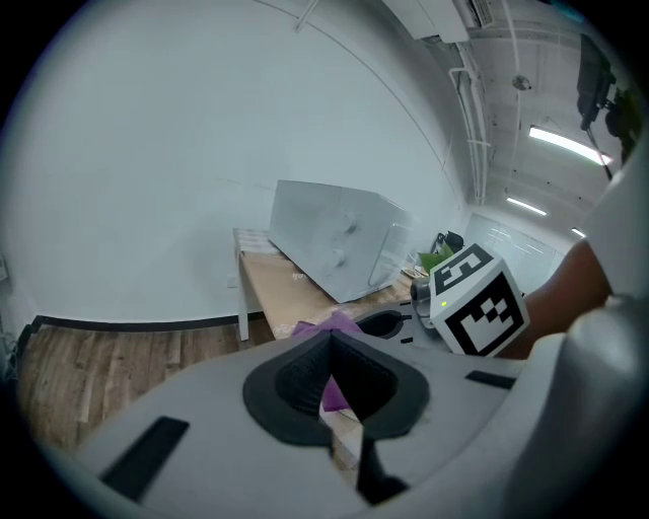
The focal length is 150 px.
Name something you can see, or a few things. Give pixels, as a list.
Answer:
- purple cloth (326, 326)

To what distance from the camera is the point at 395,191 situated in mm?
1461

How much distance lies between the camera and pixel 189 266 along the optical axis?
693 mm

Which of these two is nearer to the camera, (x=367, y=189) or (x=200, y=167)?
(x=200, y=167)

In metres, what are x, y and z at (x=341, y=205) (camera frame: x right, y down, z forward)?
(0.032, -0.111, 0.317)

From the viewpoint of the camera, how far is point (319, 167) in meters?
0.910

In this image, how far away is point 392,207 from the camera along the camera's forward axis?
11.69 inches

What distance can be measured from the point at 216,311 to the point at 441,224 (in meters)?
3.771

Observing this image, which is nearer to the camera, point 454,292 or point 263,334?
point 454,292

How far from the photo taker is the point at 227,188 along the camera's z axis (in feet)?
2.199

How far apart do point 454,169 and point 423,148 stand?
1556 millimetres

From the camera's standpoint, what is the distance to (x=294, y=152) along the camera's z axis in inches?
30.72

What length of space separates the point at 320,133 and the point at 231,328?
4.793ft

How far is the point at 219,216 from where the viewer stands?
2.303ft

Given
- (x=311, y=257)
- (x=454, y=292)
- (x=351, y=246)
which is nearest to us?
(x=454, y=292)

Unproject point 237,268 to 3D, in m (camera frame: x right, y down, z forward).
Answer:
(-0.459, 0.058, 0.729)

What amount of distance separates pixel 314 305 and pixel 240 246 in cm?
35.7

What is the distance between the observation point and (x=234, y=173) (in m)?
0.660
